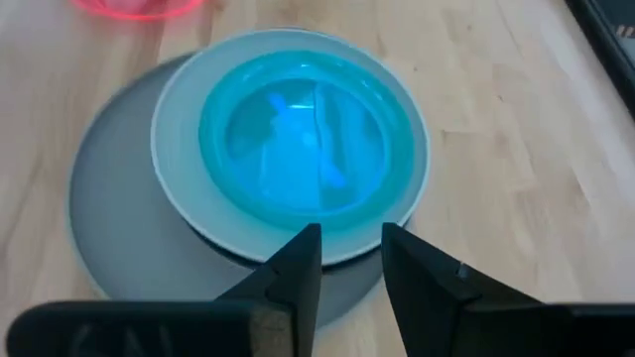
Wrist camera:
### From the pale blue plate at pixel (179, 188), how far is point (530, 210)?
Straight line: 11.7 inches.

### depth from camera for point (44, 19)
Maybe 12.1 inches.

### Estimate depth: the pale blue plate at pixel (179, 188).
Looks like 7.5 inches.

